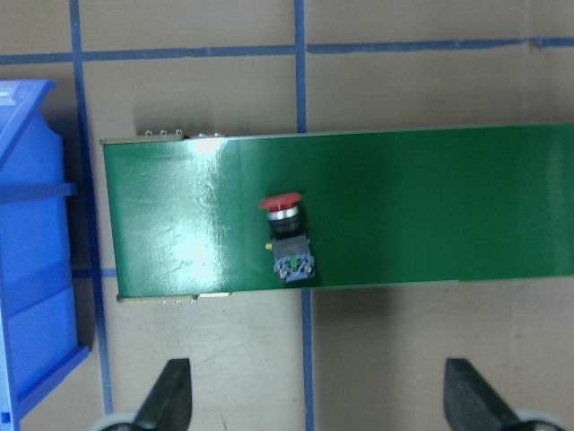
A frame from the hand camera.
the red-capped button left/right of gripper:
Left
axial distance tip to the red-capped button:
232 millimetres
